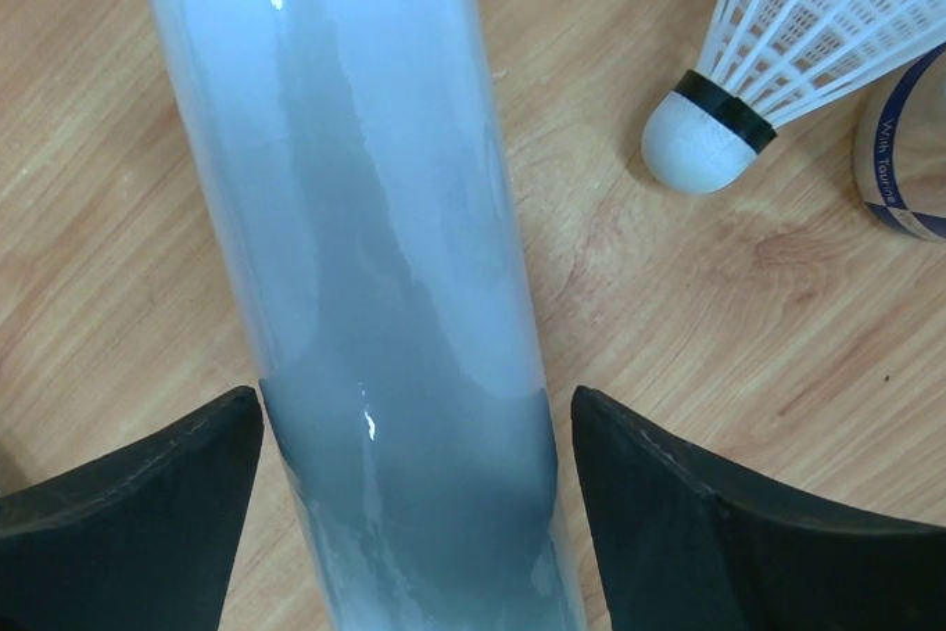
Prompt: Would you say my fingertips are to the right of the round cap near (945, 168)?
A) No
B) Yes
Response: A

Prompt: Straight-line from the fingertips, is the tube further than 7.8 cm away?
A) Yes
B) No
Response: B

